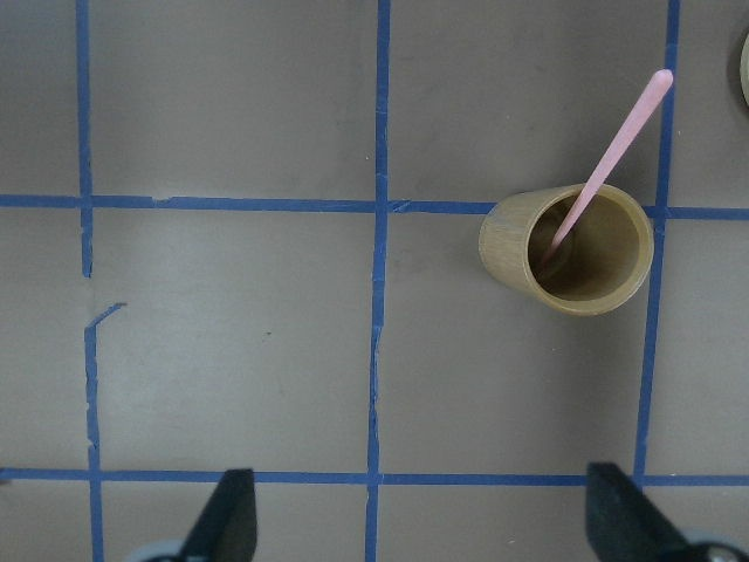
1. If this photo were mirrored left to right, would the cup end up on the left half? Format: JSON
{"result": "yes"}
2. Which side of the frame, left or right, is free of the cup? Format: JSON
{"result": "left"}
